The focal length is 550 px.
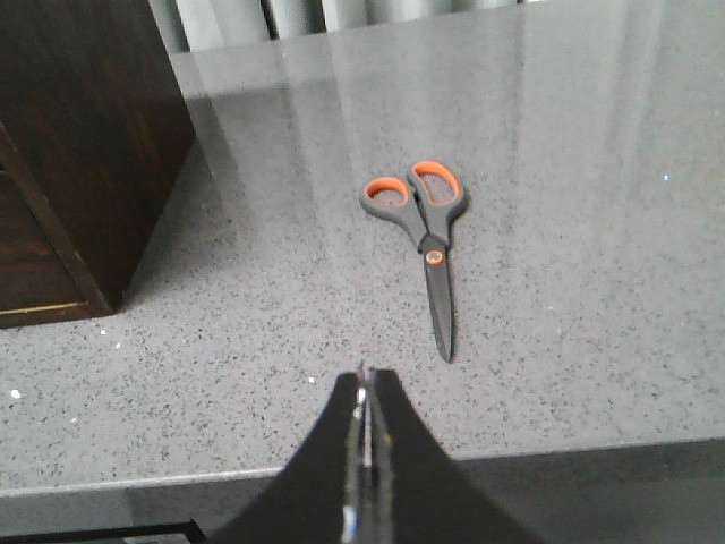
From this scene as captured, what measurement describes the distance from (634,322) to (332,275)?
185mm

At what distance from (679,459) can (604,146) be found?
0.264 metres

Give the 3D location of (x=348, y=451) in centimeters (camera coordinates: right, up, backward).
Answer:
(-0.3, -2.8, -8.2)

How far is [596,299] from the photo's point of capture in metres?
0.326

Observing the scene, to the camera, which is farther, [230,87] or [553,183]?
[230,87]

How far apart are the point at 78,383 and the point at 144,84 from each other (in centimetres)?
24.9

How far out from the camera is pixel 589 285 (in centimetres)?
33.6

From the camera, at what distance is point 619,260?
349 mm

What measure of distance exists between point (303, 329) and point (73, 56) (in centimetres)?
22.6

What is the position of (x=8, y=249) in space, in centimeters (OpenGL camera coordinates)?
(-21.2, 0.6, -33.1)

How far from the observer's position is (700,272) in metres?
0.331

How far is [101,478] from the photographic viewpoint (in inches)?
11.02

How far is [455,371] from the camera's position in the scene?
0.301 metres

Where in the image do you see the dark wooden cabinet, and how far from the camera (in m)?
[79, 136], 0.351 m

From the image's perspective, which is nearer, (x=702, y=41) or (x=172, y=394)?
(x=172, y=394)

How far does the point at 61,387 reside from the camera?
33.0 cm

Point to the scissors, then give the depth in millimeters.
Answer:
[426,232], 380 millimeters

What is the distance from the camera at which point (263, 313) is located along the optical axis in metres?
0.356

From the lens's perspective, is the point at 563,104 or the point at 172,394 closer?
the point at 172,394
